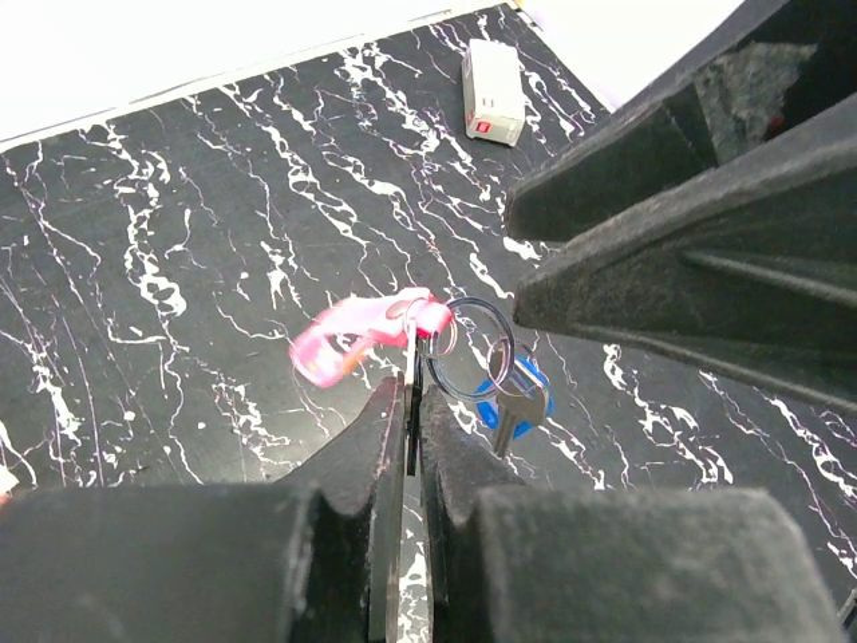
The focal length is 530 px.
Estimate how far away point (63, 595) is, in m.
0.03
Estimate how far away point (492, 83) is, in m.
0.55
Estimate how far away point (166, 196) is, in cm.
44.3
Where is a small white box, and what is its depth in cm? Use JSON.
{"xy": [496, 114], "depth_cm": 53.0}
